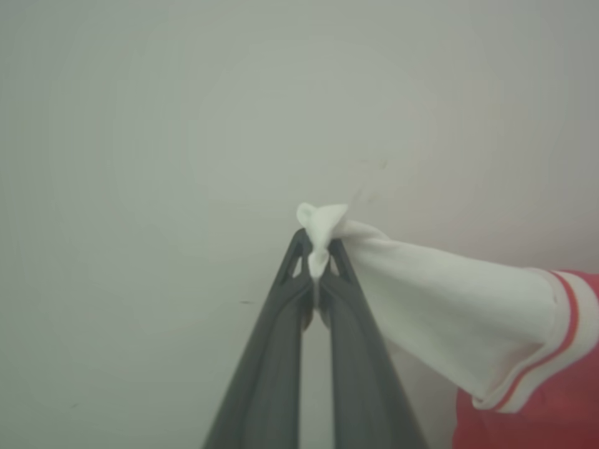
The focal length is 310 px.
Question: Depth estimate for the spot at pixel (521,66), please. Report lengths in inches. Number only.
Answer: 8.1

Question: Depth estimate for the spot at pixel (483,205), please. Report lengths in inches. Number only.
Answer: 9.7

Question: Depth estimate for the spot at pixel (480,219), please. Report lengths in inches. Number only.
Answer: 9.9

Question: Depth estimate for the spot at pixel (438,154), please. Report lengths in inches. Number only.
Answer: 9.2

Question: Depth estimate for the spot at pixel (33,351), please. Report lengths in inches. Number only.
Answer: 13.9

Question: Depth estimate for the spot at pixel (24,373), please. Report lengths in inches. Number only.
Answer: 14.2

